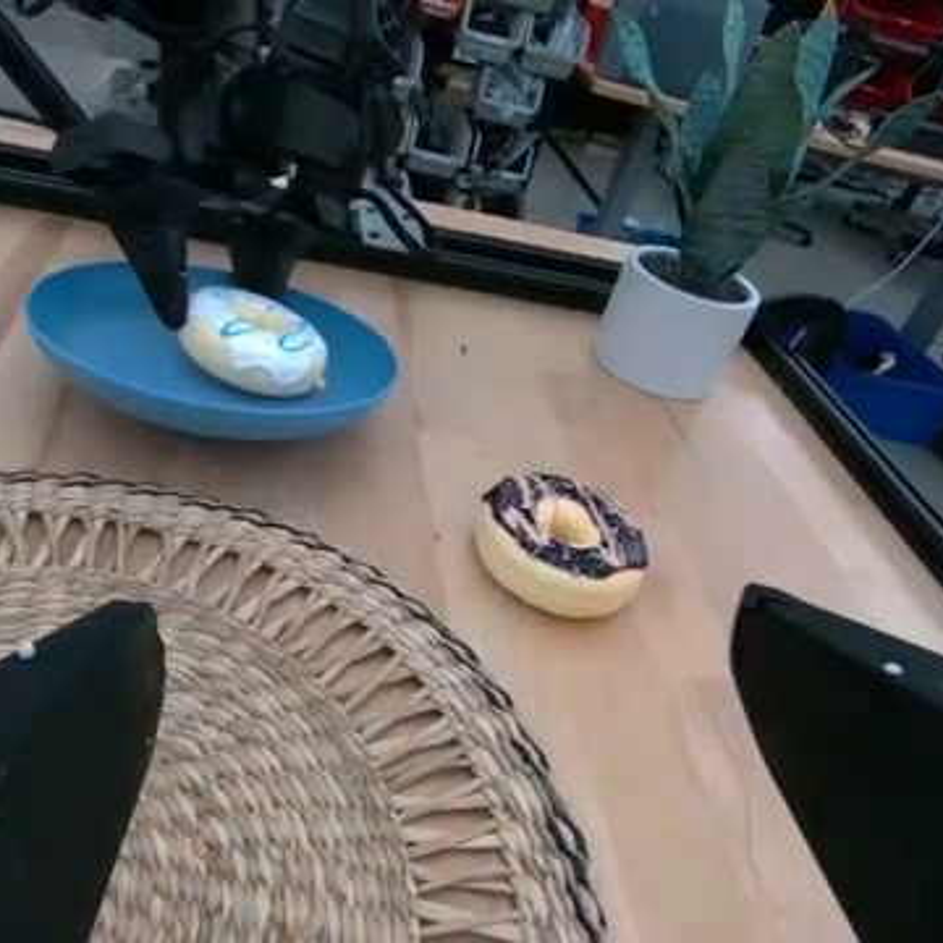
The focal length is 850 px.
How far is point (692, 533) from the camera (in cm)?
46.0
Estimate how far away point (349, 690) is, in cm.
31.8
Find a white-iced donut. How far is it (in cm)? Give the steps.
Position in the image: (252, 341)
Opposite edges: (188, 323), (325, 365)
Size in the image = √((325 − 188)² + (365 − 323)²) = 143 px
True size ≈ 7.3 cm
Depth = focal length × true size / size in the image = 850 × 7.3 / 143 = 43.4 cm
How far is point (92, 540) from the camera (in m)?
0.347
